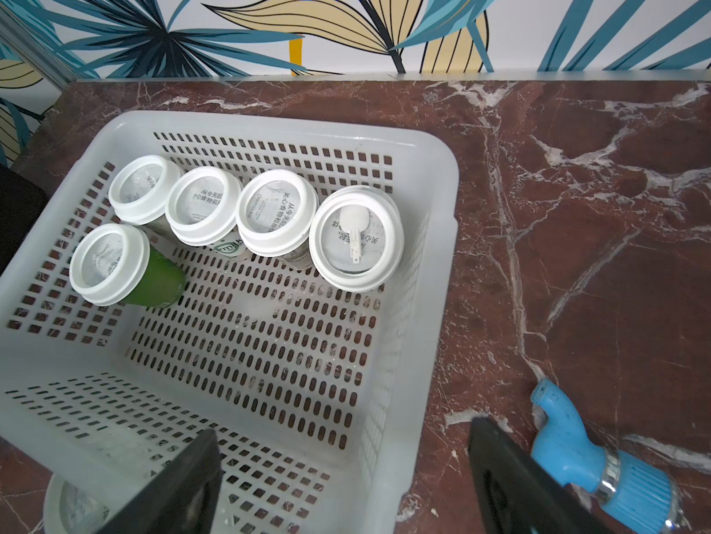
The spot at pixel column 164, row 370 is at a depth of 30 cm.
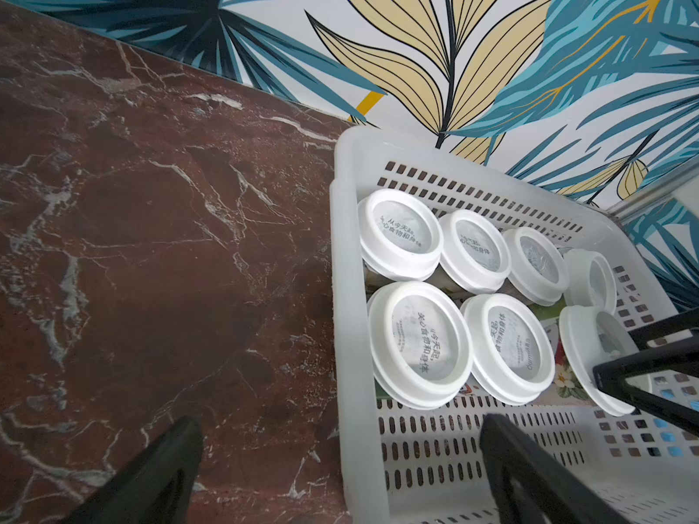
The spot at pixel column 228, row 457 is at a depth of 18 cm.
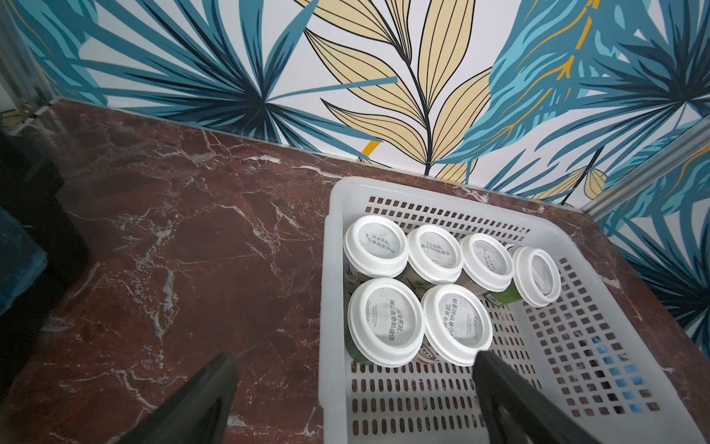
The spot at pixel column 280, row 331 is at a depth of 26 cm.
